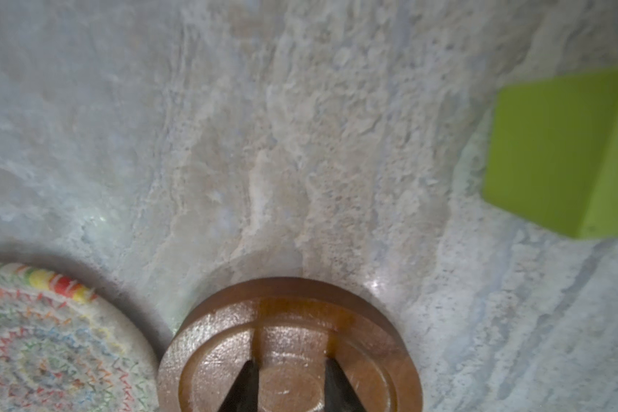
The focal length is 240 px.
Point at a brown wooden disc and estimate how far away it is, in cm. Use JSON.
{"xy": [282, 321], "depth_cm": 8.8}
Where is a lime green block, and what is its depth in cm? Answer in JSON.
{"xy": [566, 176], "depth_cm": 5.1}
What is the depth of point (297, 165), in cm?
7.8
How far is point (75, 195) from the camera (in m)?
0.09
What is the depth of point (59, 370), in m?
0.11
